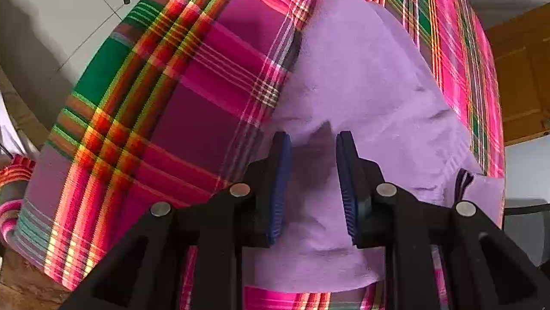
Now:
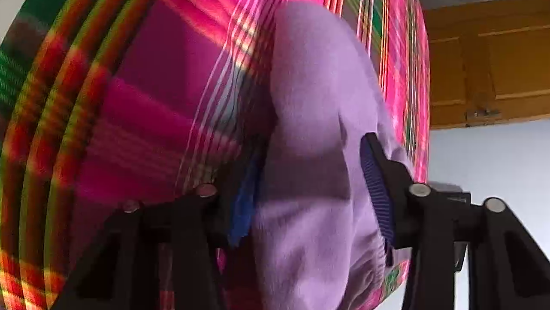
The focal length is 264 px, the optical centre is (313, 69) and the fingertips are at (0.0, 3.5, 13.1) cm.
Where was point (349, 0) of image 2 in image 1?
[391, 2]
